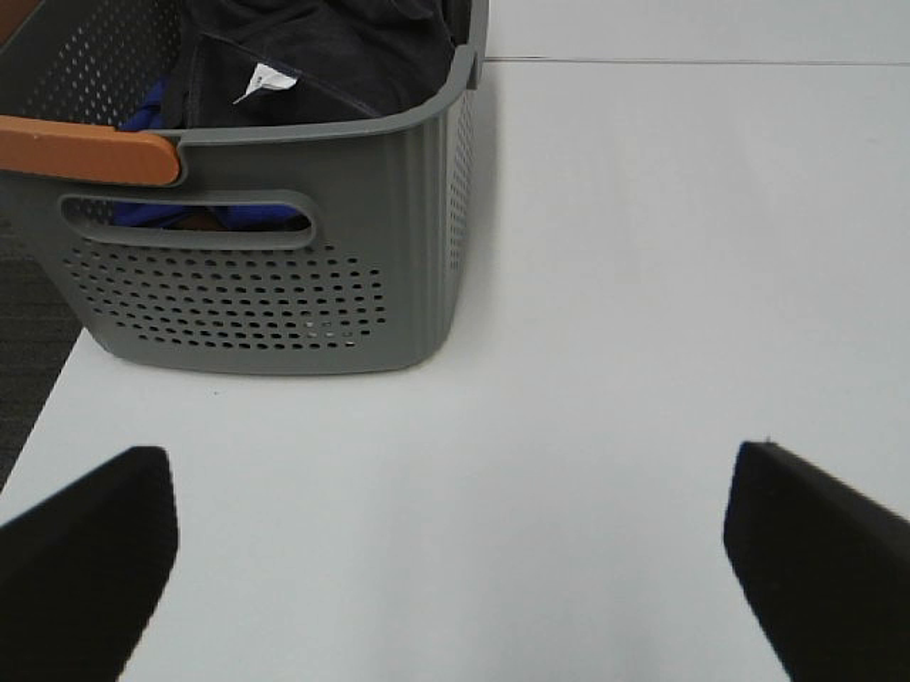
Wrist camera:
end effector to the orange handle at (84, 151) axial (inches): 8.0
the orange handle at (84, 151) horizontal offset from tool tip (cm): 15.2 left
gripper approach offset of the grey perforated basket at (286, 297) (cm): 26.0
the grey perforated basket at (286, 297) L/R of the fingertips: left
